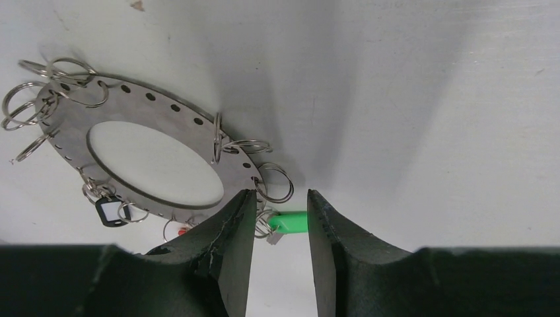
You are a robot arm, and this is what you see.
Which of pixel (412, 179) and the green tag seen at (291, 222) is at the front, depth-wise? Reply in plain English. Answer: It looks like pixel (412, 179) is nearer.
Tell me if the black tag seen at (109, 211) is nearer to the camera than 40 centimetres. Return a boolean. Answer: true
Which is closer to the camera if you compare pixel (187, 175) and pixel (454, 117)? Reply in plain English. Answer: Closer: pixel (454, 117)
